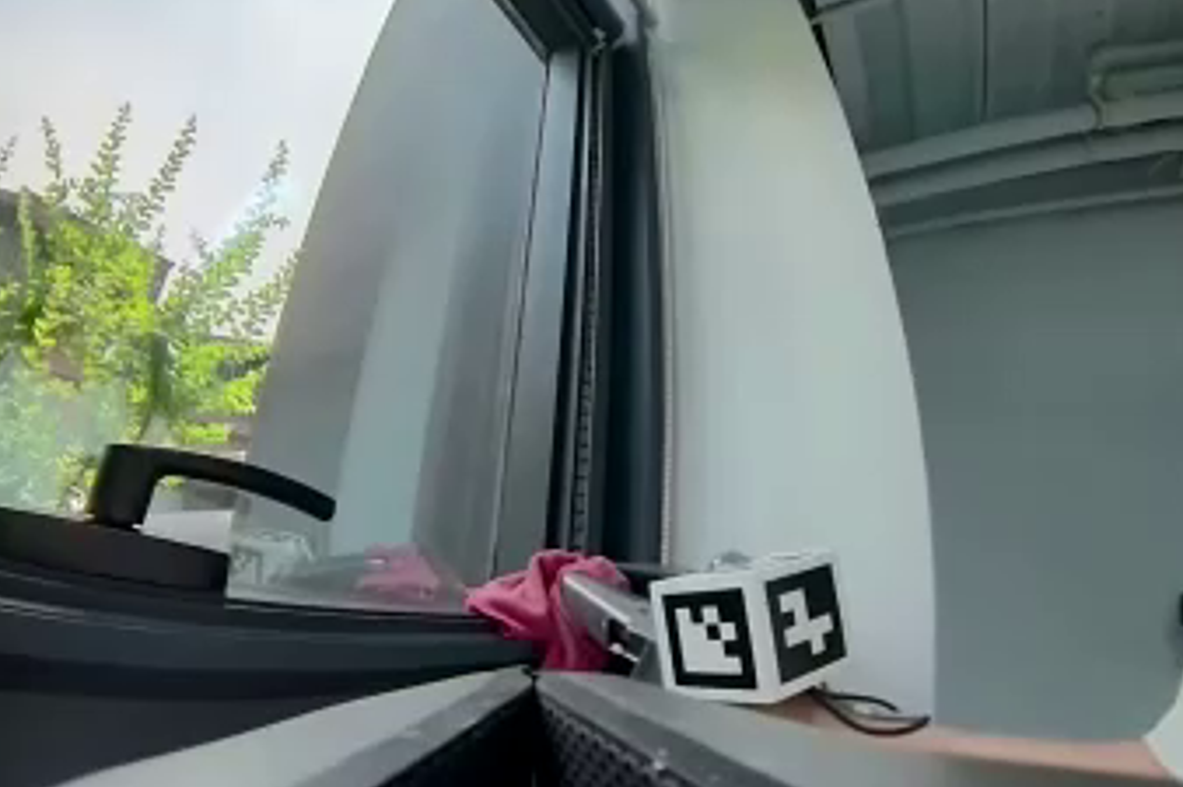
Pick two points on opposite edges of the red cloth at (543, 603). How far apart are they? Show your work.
Real size ≈ 7.0 cm
Edges: (538, 643), (552, 549)
Apparent size = sqrt((552 - 538)^2 + (643 - 549)^2) = 95 px
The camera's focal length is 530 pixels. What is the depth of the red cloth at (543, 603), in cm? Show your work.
Distance from the camera = focal length * real size / apparent size = 530 * 7.0 / 95 = 39.1 cm
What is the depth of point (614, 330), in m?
0.514
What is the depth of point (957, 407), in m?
1.581
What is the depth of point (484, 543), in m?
0.477
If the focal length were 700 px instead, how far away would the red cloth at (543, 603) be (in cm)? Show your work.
Distance from the camera = focal length * real size / apparent size = 700 * 7.0 / 95 = 51.6 cm
